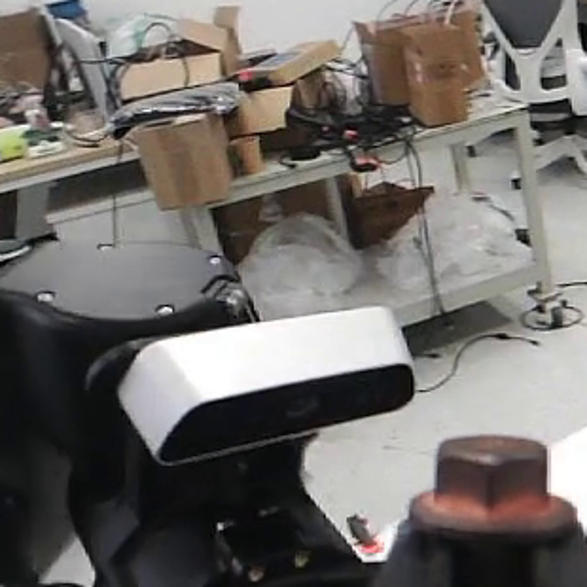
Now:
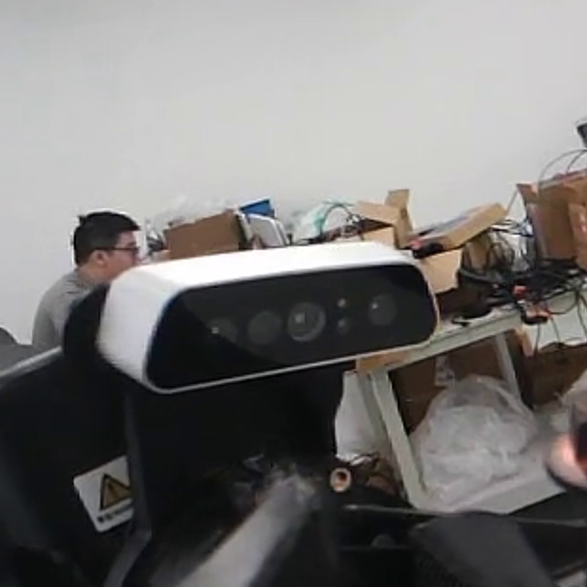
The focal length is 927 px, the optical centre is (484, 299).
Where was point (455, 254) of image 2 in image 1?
[285, 92]
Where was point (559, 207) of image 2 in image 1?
[395, 51]
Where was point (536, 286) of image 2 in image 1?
[367, 133]
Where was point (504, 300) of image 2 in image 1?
[334, 143]
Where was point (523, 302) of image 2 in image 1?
[353, 147]
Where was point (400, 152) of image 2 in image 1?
out of view
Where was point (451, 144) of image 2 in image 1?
out of view
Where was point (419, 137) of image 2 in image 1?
out of view
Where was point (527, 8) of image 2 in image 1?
out of view
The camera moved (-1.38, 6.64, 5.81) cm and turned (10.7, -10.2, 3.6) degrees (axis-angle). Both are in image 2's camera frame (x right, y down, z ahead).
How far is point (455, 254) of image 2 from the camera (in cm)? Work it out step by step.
In image 1: (285, 92)
Lens distortion: small
Without the rotation = (285, 92) rotated by (-10.7, 10.2, -3.6) degrees = (449, 279)
Shift in y = 279 - 254 = 25 px
Pixels from centre = 279 - 299 = -20 px
Depth = (focal length * move down - pixels from centre * move ahead) / shift = (927 * 6.64 - (-20) * 5.81) / 25 = (6155.28 - (-116.2)) / 25 = 6271.48 / 25 = 250.9 cm
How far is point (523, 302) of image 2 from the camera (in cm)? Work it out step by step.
In image 1: (353, 147)
Lens distortion: small
Without the rotation = (353, 147) rotated by (-10.7, 10.2, -3.6) degrees = (516, 326)
Shift in y = 326 - 302 = 24 px
Pixels from centre = 326 - 299 = 27 px
Depth = (focal length * move down - pixels from centre * move ahead) / shift = (927 * 6.64 - 27 * 5.81) / 24 = (6155.28 - 156.87) / 24 = 5998.41 / 24 = 249.9 cm
